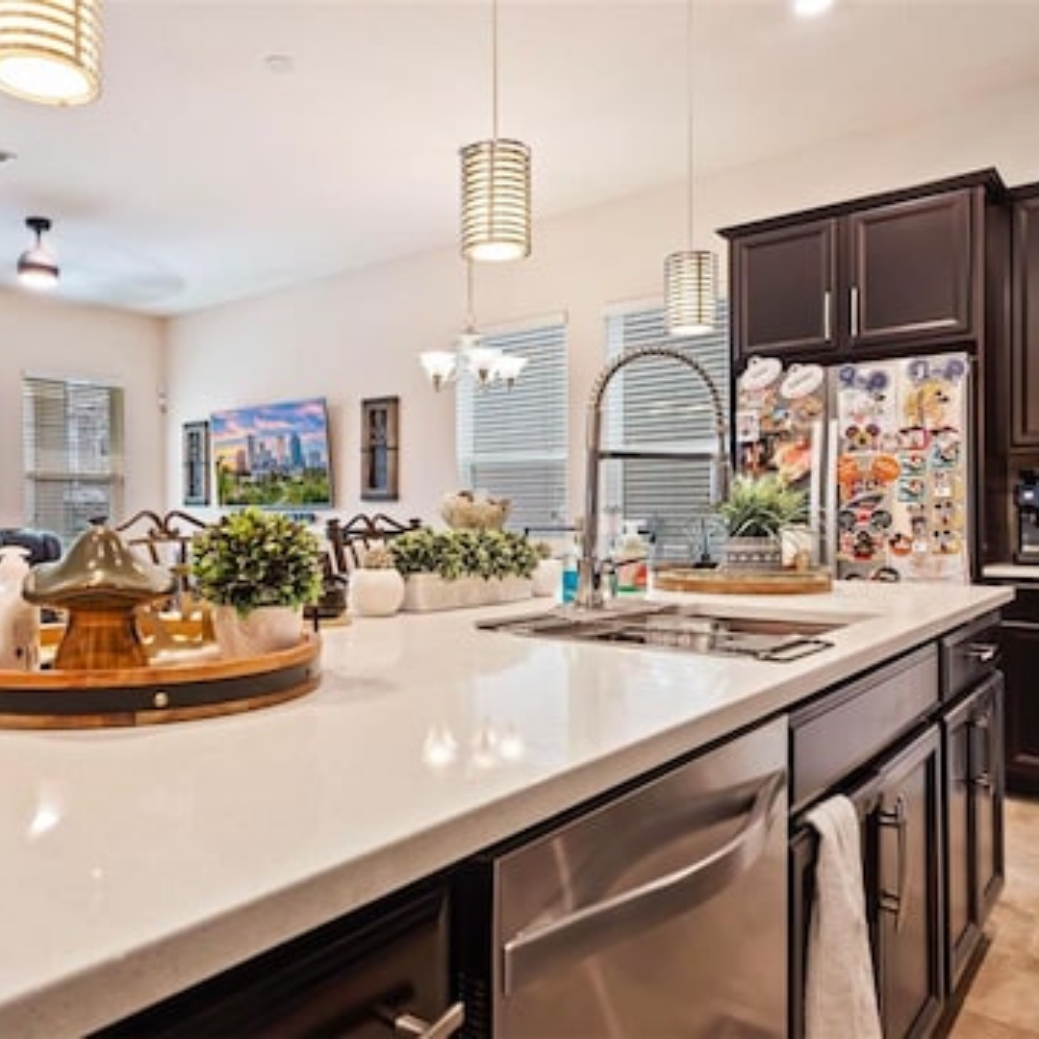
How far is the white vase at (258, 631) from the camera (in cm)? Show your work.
Endpoints: (213, 631), (307, 631)
Real size ≈ 11.4 cm
Apparent size = 307 − 213 = 94 px
Focal length ≈ 930 px
Distance from the camera = focal length × real size ÷ apparent size = 930 × 11.4 ÷ 94 = 112.8 cm
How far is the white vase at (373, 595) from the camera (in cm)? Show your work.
Endpoints: (346, 592), (406, 592)
Real size ≈ 11.7 cm
Apparent size = 406 − 346 = 60 px
Distance from the camera = focal length × real size ÷ apparent size = 930 × 11.7 ÷ 60 = 181.3 cm
